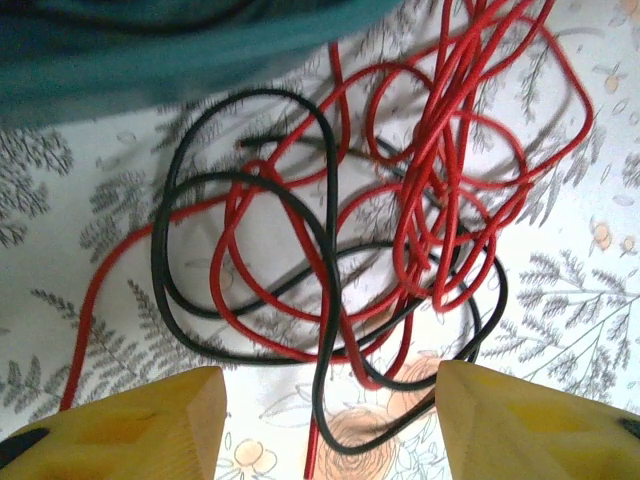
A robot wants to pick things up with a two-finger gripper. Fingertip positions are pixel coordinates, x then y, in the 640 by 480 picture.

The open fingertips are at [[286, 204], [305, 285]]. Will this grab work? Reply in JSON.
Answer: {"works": false, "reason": "too_narrow"}

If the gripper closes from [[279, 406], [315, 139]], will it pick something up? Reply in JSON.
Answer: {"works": false, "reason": "blocked"}

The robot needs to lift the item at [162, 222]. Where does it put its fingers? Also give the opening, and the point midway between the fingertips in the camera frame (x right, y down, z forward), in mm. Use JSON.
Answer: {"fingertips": [[272, 298], [348, 281]], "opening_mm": 26, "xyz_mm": [-4, 16, 130]}

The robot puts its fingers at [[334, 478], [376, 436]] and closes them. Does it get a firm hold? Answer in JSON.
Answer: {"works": false, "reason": "slips"}

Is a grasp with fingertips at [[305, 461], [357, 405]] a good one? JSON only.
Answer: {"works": true}

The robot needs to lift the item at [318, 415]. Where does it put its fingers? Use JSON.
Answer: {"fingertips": [[303, 447], [347, 403]]}

